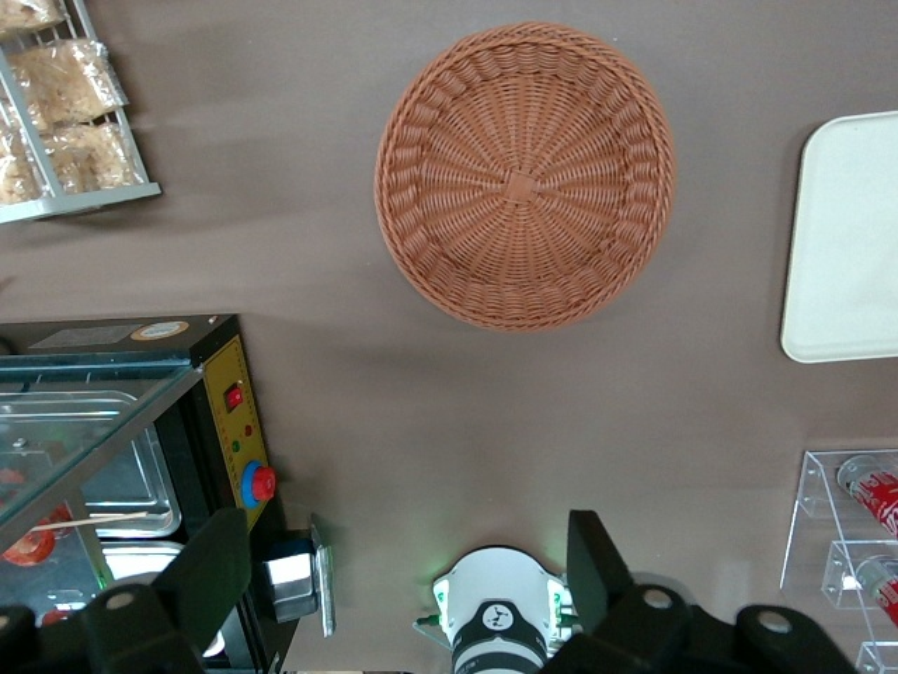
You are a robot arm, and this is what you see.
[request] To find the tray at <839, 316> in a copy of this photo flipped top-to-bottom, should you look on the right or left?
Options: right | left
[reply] right
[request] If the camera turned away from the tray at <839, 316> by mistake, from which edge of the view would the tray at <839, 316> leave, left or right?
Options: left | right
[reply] right
